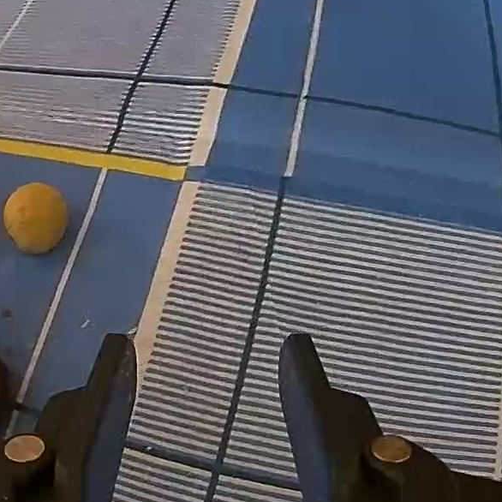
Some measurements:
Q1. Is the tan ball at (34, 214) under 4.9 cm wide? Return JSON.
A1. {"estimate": true}

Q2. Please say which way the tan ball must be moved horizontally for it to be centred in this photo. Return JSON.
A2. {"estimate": "right"}

